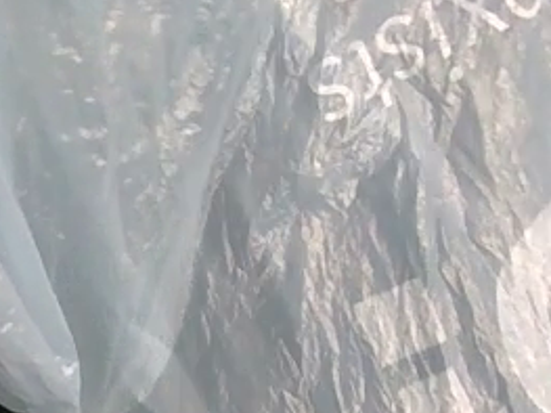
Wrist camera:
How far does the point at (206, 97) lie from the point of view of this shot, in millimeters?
I'd estimate 147 millimeters.
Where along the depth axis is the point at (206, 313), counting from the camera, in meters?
The camera is 0.15 meters from the point at (206, 313).
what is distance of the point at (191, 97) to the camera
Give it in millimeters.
The depth is 146 millimeters.
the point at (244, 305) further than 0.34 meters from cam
no
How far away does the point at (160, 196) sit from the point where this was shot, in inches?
Around 6 inches.
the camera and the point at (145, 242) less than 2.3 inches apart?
no
